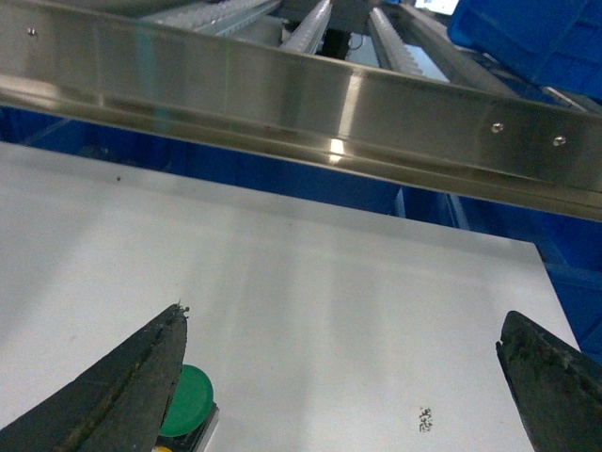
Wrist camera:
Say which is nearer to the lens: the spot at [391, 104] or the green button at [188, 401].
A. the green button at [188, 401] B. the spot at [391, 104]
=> A.
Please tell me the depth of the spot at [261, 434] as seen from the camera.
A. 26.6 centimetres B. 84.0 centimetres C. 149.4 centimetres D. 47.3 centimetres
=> A.
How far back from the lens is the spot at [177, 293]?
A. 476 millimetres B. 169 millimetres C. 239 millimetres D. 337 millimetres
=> D.
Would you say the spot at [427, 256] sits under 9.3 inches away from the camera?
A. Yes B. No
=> B.
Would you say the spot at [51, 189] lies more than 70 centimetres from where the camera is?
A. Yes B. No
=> B.
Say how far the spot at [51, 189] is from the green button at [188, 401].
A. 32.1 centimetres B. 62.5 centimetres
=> A.
